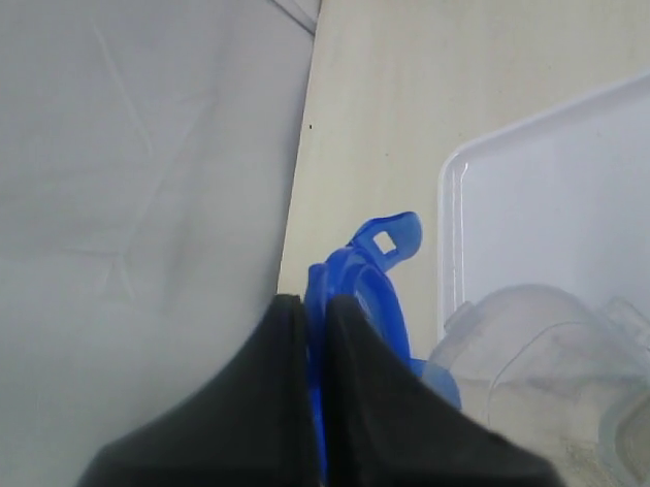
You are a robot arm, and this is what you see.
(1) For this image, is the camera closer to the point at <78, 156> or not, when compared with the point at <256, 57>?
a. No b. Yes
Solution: b
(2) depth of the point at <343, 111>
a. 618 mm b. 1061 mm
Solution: a
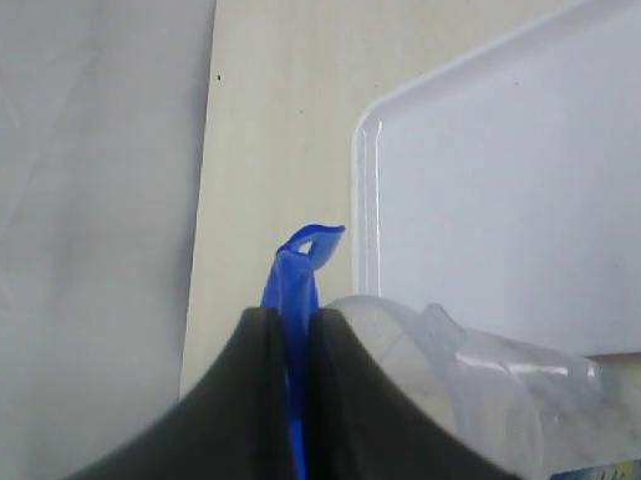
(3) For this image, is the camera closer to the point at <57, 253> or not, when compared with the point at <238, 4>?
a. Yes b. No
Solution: a
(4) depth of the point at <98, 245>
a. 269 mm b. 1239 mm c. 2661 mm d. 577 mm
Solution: d
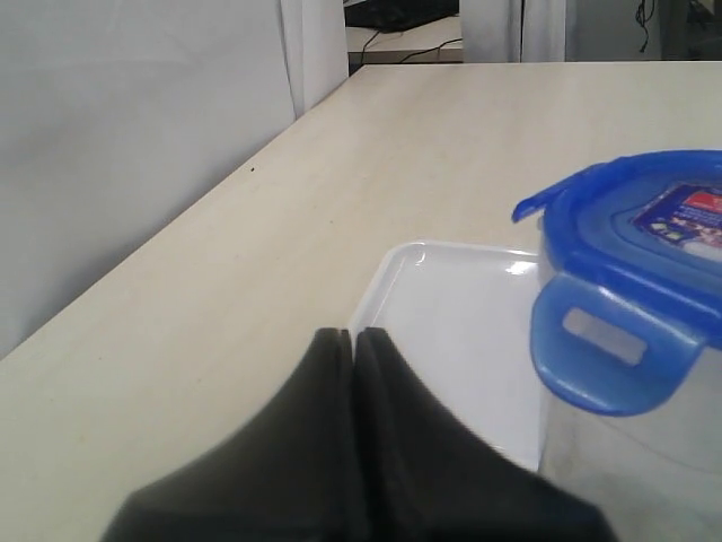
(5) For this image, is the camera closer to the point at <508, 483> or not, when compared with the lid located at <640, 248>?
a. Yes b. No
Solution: a
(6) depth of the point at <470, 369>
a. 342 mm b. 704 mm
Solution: a
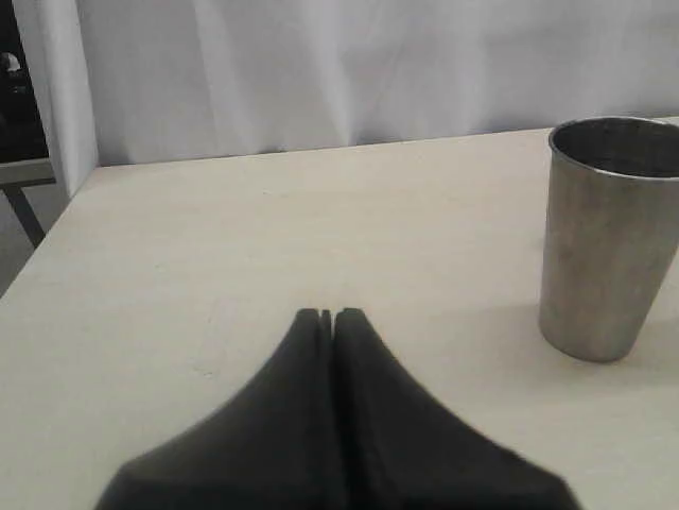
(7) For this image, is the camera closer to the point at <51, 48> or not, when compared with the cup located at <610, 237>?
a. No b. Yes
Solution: a
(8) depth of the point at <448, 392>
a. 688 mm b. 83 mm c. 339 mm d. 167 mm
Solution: c
